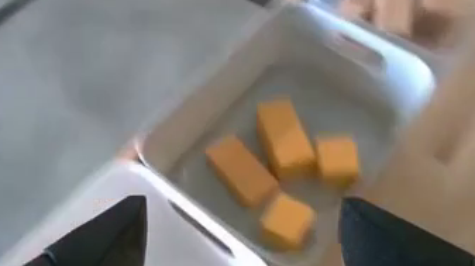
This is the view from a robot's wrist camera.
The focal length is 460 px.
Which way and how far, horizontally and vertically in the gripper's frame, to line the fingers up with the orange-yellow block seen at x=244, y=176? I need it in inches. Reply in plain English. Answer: The alignment correction needed for the orange-yellow block seen at x=244, y=176 in the tool frame is 0.7 in to the right and 3.7 in down.
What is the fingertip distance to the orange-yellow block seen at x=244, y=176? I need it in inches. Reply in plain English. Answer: The distance from the fingertips to the orange-yellow block seen at x=244, y=176 is 9.9 in.
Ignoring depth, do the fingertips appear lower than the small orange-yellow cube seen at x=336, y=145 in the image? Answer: Yes.
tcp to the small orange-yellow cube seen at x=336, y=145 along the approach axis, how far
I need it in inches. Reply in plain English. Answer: Along the tool axis, the small orange-yellow cube seen at x=336, y=145 sits beyond the tool tip by 9.4 in.
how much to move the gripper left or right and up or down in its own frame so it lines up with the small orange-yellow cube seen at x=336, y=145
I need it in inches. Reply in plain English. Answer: The sideways and vertical offset from the gripper's axis to the small orange-yellow cube seen at x=336, y=145 is 3.5 in to the right and 2.8 in down.
